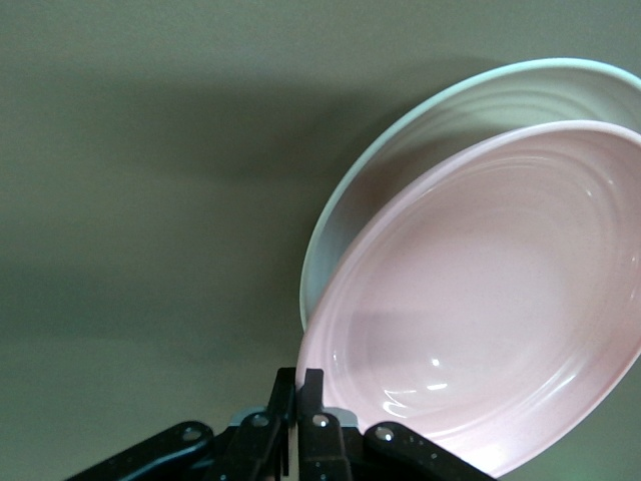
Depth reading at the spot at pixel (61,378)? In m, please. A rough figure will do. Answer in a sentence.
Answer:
The range from the camera to the spot at pixel (61,378) is 0.20 m.
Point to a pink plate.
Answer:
(491,301)
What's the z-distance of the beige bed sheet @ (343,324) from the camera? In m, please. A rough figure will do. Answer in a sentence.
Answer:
I can't find the beige bed sheet in this picture.
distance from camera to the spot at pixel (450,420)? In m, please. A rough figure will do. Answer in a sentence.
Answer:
The camera is separated from the spot at pixel (450,420) by 0.20 m.
